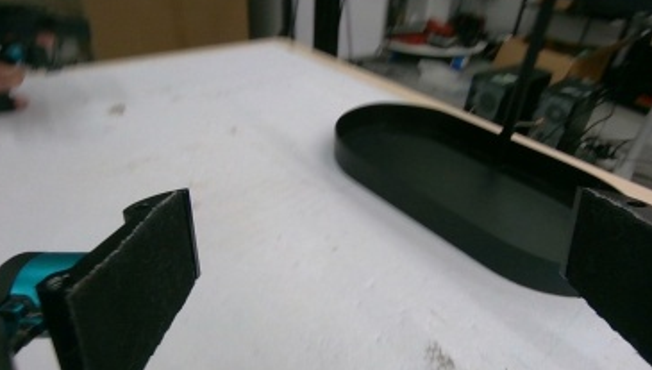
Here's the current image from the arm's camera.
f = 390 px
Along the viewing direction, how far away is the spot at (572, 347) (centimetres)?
22.8 centimetres

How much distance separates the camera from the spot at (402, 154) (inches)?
16.4 inches

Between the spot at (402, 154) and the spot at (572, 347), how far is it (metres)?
0.238 metres

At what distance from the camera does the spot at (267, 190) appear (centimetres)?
35.3 centimetres

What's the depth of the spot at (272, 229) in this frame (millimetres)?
309 millimetres

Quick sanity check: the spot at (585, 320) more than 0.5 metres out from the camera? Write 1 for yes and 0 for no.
0

